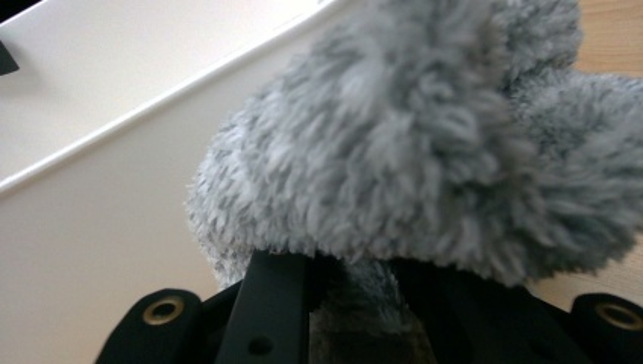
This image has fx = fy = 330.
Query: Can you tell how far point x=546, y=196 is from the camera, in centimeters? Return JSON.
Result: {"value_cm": 6.2}
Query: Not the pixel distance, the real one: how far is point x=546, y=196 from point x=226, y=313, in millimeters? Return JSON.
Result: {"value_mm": 68}
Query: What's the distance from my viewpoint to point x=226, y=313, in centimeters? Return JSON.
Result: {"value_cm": 7.0}
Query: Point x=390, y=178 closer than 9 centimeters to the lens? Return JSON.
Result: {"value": true}
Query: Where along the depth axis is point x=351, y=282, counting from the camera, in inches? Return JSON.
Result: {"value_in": 3.1}
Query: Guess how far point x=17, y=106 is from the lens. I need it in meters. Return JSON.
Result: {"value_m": 0.225}
